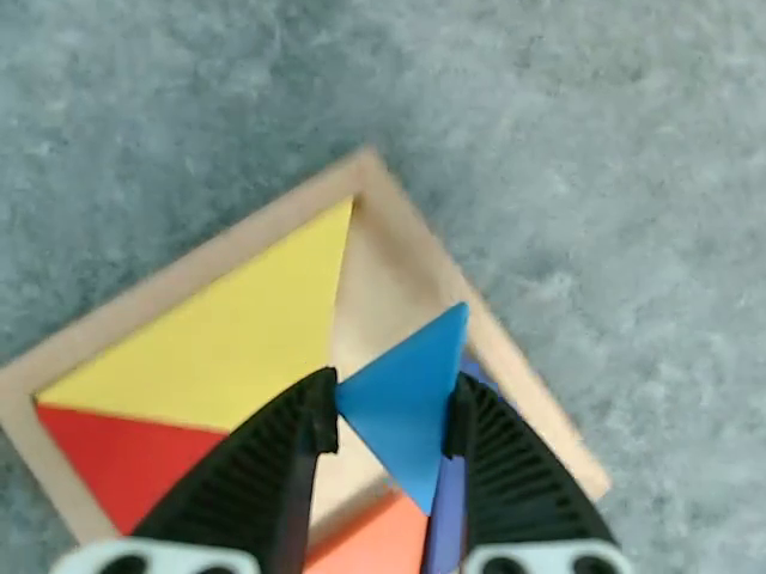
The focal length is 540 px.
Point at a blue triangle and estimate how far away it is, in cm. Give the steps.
Position in the image: (395, 400)
Opposite edges: (337, 387), (445, 408)
Size in the image = √((445 - 337)² + (408 - 387)²) = 110 px
True size ≈ 2.3 cm
Depth = focal length × true size / size in the image = 540 × 2.3 / 110 = 11.3 cm
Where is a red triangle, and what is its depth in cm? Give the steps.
Position in the image: (128, 460)
Opposite edges: (115, 526), (131, 420)
Size in the image = √((131 - 115)² + (526 - 420)²) = 107 px
True size ≈ 2.6 cm
Depth = focal length × true size / size in the image = 540 × 2.6 / 107 = 13.1 cm
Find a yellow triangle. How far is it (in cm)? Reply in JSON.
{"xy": [224, 352], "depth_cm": 14.2}
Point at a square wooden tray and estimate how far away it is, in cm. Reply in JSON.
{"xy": [400, 278], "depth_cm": 15.8}
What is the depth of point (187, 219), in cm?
15.5
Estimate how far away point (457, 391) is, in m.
0.112
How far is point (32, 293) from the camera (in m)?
0.147
